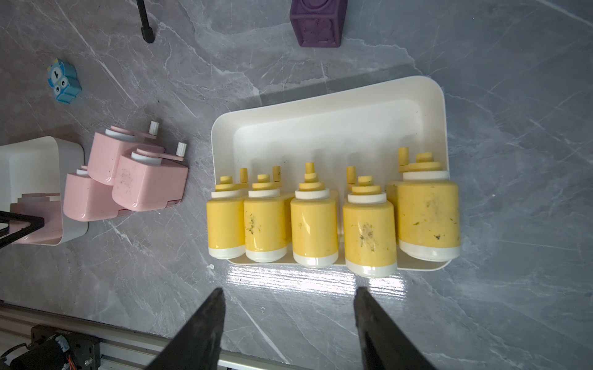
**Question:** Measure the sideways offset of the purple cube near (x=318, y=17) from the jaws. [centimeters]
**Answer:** Right: 2.9 cm.

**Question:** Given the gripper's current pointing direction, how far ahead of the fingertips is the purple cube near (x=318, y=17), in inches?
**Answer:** About 8.5 in.

